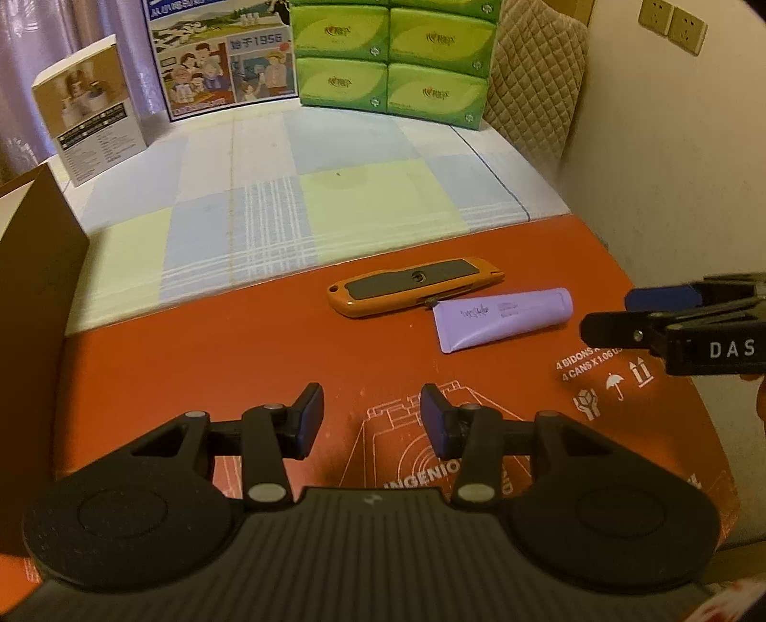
<question>is the lilac tube over 5.2 cm wide
(Y/N)</question>
<answer>N</answer>
<question>Measured side to side, is the orange utility knife larger than 1.6 cm? (Y/N)</question>
<answer>Y</answer>
<question>Based on this photo, what's the distance between the orange utility knife @ (414, 293) and the small white box @ (89, 129)?</question>
<answer>48.7 cm</answer>
<question>From the camera's point of view, which is nearer: the milk carton case or the small white box?</question>
<answer>The small white box</answer>
<question>How far off is the red cardboard sheet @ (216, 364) from the lilac tube @ (503, 319)?</question>
<answer>21.7 cm</answer>
<question>Depth of the orange utility knife from the viewer?</question>
<answer>27.1 cm</answer>
